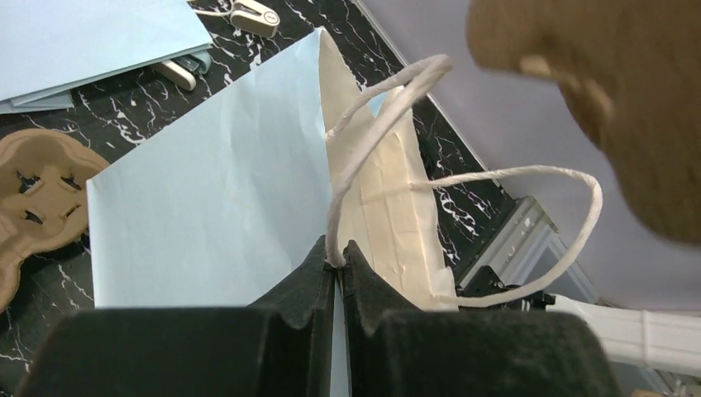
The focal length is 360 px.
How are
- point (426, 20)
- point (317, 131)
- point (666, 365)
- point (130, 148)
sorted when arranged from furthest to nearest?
point (426, 20), point (130, 148), point (666, 365), point (317, 131)

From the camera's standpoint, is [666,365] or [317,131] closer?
[317,131]

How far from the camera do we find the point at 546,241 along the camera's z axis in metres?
0.66

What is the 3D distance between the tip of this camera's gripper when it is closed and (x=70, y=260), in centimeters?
34.6

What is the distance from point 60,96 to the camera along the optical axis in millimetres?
386

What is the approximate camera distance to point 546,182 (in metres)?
0.63

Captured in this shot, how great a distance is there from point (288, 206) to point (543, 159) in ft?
1.91

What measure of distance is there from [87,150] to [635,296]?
34.42 inches

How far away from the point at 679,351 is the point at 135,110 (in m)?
0.62

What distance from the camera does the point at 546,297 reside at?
0.41m

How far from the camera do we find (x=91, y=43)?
0.38 meters

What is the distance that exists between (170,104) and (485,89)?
48.9cm

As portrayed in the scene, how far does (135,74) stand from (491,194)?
57.8cm

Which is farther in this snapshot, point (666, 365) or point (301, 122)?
point (666, 365)

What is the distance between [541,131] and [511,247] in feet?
0.66

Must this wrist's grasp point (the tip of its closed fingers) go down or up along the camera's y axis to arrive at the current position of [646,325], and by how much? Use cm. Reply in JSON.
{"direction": "down", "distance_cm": 10.4}

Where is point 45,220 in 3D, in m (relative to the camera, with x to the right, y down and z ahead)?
(-0.297, 0.018, 0.351)

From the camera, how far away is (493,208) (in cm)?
63.3

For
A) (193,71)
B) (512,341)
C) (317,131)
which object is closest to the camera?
(512,341)

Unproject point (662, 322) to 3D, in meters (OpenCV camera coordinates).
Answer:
(0.309, 0.117, 0.342)

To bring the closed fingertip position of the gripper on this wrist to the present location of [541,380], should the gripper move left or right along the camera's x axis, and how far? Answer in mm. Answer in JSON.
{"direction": "right", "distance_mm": 19}

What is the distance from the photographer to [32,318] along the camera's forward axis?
1.092 feet

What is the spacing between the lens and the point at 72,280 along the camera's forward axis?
0.35 m

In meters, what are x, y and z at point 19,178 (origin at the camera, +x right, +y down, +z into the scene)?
(-0.314, -0.023, 0.341)

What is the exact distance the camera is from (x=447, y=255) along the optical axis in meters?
0.56

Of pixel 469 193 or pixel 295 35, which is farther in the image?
pixel 469 193

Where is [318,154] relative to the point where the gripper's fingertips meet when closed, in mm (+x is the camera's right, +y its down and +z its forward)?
(-8, -38, 2)
